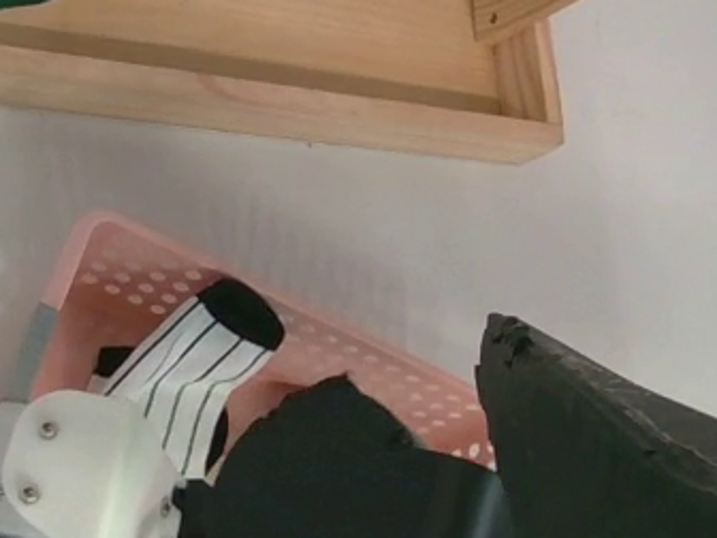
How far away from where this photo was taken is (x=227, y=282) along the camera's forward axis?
476 millimetres

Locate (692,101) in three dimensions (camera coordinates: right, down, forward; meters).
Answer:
(0.291, -0.150, 0.859)

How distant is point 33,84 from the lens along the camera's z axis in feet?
1.63

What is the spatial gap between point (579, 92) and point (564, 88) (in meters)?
0.02

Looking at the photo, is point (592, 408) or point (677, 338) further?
point (677, 338)

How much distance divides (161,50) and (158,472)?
374 mm

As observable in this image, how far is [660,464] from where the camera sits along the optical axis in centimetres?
9.5

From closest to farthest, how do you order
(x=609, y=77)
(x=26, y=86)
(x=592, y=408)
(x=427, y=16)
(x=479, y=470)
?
(x=592, y=408) → (x=479, y=470) → (x=26, y=86) → (x=427, y=16) → (x=609, y=77)

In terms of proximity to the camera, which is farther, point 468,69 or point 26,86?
point 468,69

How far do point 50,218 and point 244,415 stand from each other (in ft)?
0.56

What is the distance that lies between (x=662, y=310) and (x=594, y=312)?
74 mm

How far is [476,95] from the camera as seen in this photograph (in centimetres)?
71.8

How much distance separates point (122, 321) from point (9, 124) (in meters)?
0.14

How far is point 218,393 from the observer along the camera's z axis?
1.647 ft

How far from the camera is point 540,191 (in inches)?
29.05

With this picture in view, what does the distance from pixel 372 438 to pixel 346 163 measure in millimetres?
443

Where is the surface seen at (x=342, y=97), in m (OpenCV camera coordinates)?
(-0.012, -0.111, 0.592)

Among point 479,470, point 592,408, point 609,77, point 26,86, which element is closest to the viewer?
point 592,408

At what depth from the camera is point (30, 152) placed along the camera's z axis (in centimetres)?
52.7

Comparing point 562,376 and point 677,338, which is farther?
point 677,338

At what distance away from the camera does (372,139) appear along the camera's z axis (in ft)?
2.10

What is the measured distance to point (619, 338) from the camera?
74.5 cm

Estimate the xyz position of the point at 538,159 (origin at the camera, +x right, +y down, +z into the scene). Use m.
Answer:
(0.137, -0.087, 0.743)
